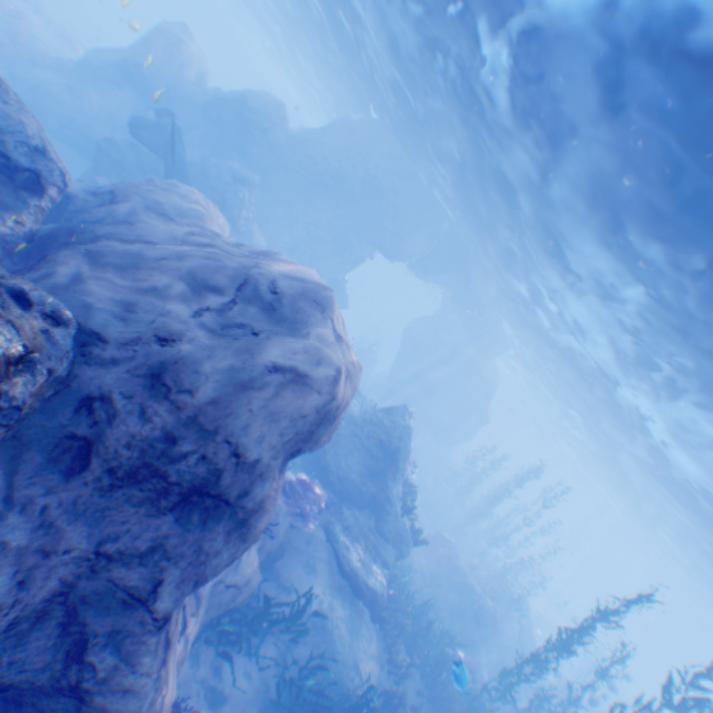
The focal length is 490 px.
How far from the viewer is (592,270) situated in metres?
16.4

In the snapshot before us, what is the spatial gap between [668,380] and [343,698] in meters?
14.5

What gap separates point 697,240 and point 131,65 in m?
25.6

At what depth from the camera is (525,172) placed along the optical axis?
619 inches

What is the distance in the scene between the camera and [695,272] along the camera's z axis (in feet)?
37.2

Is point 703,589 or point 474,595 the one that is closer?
point 474,595

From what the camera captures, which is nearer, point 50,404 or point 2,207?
point 50,404

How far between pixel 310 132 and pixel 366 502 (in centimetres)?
2109

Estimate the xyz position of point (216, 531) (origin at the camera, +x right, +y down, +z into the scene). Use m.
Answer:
(-1.60, 1.99, 5.76)

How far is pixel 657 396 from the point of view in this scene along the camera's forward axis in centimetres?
1911

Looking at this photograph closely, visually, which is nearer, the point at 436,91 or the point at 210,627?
the point at 210,627

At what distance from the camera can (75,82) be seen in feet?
74.9

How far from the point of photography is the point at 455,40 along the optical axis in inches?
543

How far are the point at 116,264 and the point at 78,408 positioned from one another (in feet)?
7.54

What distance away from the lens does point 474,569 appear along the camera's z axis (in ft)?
87.5

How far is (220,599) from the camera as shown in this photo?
30.4 feet

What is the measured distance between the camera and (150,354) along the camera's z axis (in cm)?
553

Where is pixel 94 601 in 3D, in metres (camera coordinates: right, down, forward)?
(-2.67, 2.49, 5.24)

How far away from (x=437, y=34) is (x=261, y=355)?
1381cm

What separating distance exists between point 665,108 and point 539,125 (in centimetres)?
470

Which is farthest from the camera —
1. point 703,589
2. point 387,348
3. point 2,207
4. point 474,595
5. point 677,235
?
point 387,348

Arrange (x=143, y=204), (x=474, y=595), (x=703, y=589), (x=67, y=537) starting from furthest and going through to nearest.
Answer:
(x=703, y=589)
(x=474, y=595)
(x=143, y=204)
(x=67, y=537)

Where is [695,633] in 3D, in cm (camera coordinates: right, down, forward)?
(4594, 3721, 6621)
